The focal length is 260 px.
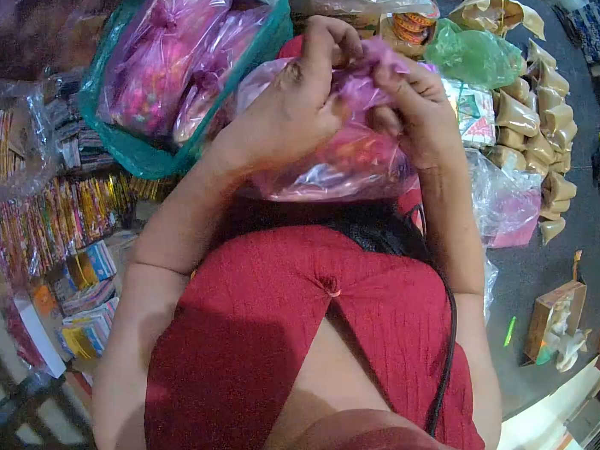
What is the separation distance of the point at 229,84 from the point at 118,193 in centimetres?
50.7

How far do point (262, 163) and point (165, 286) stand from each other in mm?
146

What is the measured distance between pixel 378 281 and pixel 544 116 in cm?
92.1

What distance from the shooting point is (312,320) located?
0.168m

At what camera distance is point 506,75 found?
0.552 m

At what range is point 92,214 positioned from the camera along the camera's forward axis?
17.88 inches

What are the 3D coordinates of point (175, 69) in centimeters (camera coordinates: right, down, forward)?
(-14.7, -17.8, 24.2)

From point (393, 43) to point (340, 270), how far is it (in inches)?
29.65

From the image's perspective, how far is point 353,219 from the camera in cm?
33.8

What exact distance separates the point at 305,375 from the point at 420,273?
0.145 metres

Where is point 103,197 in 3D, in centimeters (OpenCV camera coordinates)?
(-47.4, -6.3, 50.1)

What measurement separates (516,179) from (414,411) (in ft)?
2.800

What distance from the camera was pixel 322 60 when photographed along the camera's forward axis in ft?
0.480

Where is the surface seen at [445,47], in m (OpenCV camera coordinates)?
(0.427, -0.536, 0.569)

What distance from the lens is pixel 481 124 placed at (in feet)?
2.080

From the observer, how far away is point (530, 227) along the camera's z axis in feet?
2.367

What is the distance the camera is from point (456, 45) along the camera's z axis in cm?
55.1

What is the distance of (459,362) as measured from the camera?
16.0cm
